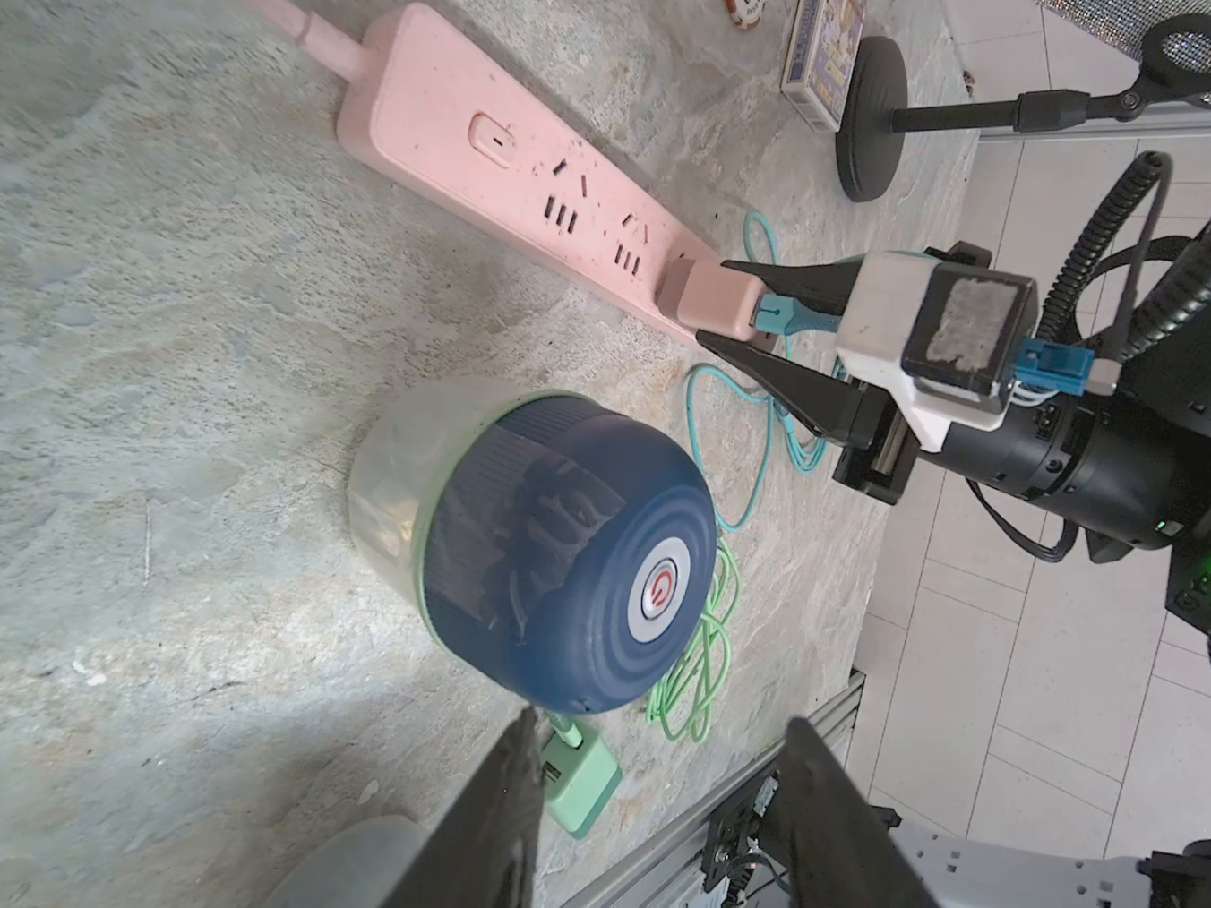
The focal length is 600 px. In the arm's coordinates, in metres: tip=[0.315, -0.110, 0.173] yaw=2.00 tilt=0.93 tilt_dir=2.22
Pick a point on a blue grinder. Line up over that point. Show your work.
Blue grinder: at (565, 552)
Going straight down, the gripper lands at: (257, 478)
Error right in the picture ≈ 0.029 m
Error up in the picture ≈ -0.001 m
Picture right, in the arm's axes = (cos(yaw), sin(yaw)) = (cos(2.00), sin(2.00)) = (-0.416, 0.909)
Picture up, in the arm's axes = (-sin(yaw), cos(yaw)) = (-0.909, -0.416)
Move = error right * picture right + error up * picture up = 0.029 * (-0.416, 0.909) + (-0.001) * (-0.909, -0.416) = (-0.011, 0.027) m
Goal = tip + move = (0.315, -0.110) + (-0.011, 0.027) = (0.304, -0.083) m
Length of the move = sqrt((-0.011)^2 + 0.027^2) = 0.029 m
Lined up to begin with (within 0.02 m)? 0.029 >= 0.02, so no
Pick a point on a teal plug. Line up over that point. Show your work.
Teal plug: at (786, 317)
Going straight down, the gripper lands at: (257, 478)
Error right in the picture ≈ 0.191 m
Error up in the picture ≈ 0.029 m
Picture right, in the arm's axes = (cos(yaw), sin(yaw)) = (cos(2.00), sin(2.00)) = (-0.416, 0.909)
Picture up, in the arm's axes = (-sin(yaw), cos(yaw)) = (-0.909, -0.416)
Move = error right * picture right + error up * picture up = 0.191 * (-0.416, 0.909) + 0.029 * (-0.909, -0.416) = (-0.106, 0.162) m
Goal = tip + move = (0.315, -0.110) + (-0.106, 0.162) = (0.209, 0.052) m
Length of the move = sqrt((-0.106)^2 + 0.162^2) = 0.194 m
Lined up to begin with (within 0.02 m)? 0.194 >= 0.02, so no
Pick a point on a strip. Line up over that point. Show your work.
Strip: at (499, 149)
Going straight down, the gripper lands at: (257, 478)
Error right in the picture ≈ 0.076 m
Error up in the picture ≈ 0.093 m
Picture right, in the arm's axes = (cos(yaw), sin(yaw)) = (cos(2.00), sin(2.00)) = (-0.416, 0.909)
Picture up, in the arm's axes = (-sin(yaw), cos(yaw)) = (-0.909, -0.416)
Move = error right * picture right + error up * picture up = 0.076 * (-0.416, 0.909) + 0.093 * (-0.909, -0.416) = (-0.116, 0.030) m
Goal = tip + move = (0.315, -0.110) + (-0.116, 0.030) = (0.199, -0.080) m
Length of the move = sqrt((-0.116)^2 + 0.030^2) = 0.120 m
Lined up to begin with (within 0.02 m)? 0.120 >= 0.02, so no
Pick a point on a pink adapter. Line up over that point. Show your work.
Pink adapter: at (702, 295)
Going straight down, the gripper lands at: (257, 478)
Error right in the picture ≈ 0.171 m
Error up in the picture ≈ 0.038 m
Picture right, in the arm's axes = (cos(yaw), sin(yaw)) = (cos(2.00), sin(2.00)) = (-0.416, 0.909)
Picture up, in the arm's axes = (-sin(yaw), cos(yaw)) = (-0.909, -0.416)
Move = error right * picture right + error up * picture up = 0.171 * (-0.416, 0.909) + 0.038 * (-0.909, -0.416) = (-0.106, 0.140) m
Goal = tip + move = (0.315, -0.110) + (-0.106, 0.140) = (0.209, 0.030) m
Length of the move = sqrt((-0.106)^2 + 0.140^2) = 0.176 m
Lined up to begin with (within 0.02 m)? 0.176 >= 0.02, so no
